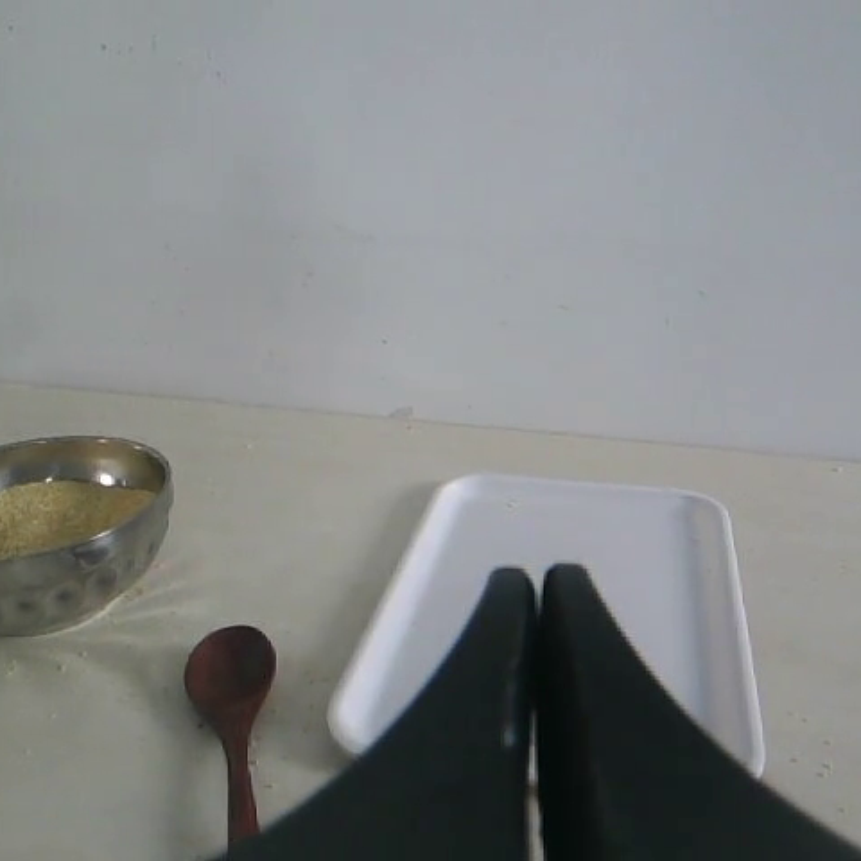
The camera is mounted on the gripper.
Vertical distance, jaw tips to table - 0.225 meters.
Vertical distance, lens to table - 0.300 meters.
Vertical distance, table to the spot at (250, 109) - 0.238 meters.
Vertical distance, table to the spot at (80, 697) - 0.000 meters.
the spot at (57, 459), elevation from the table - 0.054 meters.
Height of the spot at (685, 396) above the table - 0.042 meters.
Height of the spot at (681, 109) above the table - 0.252 meters.
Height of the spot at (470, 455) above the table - 0.000 meters.
